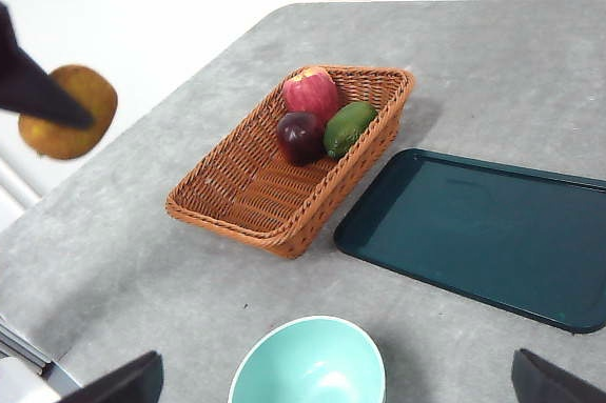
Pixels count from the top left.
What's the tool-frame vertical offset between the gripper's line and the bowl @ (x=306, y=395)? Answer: 17.8 cm down
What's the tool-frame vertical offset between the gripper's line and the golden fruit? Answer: 5.9 cm up
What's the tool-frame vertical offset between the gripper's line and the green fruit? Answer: 1.0 cm up
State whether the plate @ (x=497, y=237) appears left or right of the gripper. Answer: right
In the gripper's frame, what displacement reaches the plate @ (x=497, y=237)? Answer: 14.9 cm right; 7.6 cm down; 31.3 cm forward
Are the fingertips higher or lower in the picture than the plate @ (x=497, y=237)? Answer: lower
